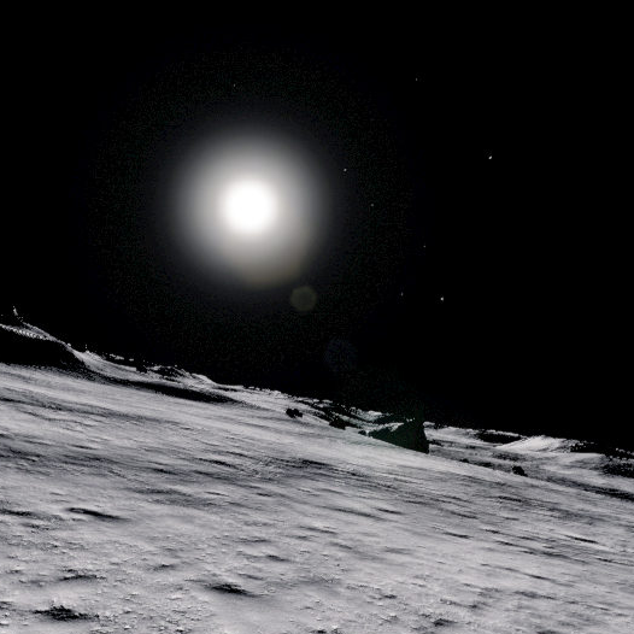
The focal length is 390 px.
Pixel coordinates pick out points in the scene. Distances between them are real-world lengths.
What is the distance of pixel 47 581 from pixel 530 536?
16.9 meters

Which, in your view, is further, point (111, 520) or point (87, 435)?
point (87, 435)

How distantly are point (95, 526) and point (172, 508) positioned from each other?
2436 mm

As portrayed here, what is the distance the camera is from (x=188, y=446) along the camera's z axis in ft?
67.1

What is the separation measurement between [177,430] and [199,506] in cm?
1653

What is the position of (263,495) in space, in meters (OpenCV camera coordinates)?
(-1.85, 6.32, 13.25)

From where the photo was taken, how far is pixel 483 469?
46491 millimetres

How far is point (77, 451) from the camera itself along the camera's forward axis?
47.3 ft

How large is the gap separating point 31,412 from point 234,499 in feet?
51.3

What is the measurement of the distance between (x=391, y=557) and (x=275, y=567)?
11.4 ft

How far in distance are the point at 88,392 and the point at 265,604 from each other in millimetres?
43102

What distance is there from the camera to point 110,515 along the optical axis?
28.1 ft

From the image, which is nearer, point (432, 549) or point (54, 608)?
point (54, 608)

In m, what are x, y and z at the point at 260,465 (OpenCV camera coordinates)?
(-2.80, 7.61, 19.17)

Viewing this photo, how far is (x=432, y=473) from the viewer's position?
32035 mm

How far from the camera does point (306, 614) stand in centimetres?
581

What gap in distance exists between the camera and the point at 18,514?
765 centimetres

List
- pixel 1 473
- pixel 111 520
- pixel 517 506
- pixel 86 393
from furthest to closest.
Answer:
1. pixel 86 393
2. pixel 517 506
3. pixel 1 473
4. pixel 111 520

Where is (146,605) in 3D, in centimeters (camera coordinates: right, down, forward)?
(-234, 401, 523)

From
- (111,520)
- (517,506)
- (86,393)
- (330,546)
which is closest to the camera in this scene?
(111,520)

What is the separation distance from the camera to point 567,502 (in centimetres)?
3121

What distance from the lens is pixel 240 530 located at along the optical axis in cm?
919

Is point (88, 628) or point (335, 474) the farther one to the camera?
point (335, 474)
